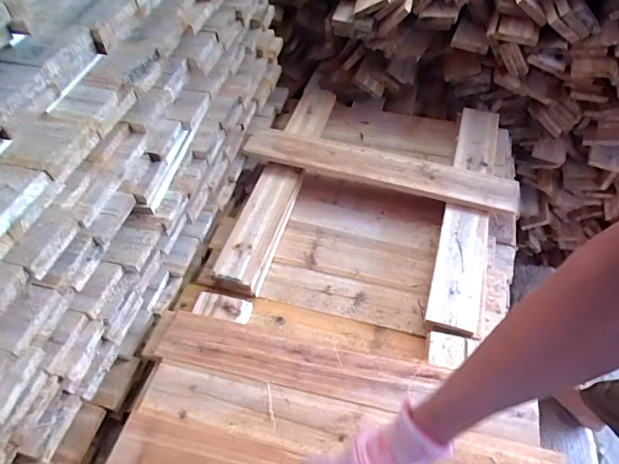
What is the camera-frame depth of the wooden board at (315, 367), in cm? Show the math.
Opposite edges: (154, 329), (430, 390)
Real size parallel to the image plane ≈ 37.7 cm
Size in the image = sqrt((430 - 154)^2 + (390 - 329)^2) = 283 px
Focal length ≈ 440 px
Distance from the camera = focal length * real size / size in the image = 440 * 37.7 / 283 = 58.6 cm
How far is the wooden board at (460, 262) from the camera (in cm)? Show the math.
Opposite edges: (472, 210), (449, 329)
Real size parallel to the image plane ≈ 19.7 cm
Size in the image = sqrt((472 - 449)^2 + (329 - 210)^2) = 121 px
Distance from the camera = focal length * real size / size in the image = 440 * 19.7 / 121 = 71.6 cm
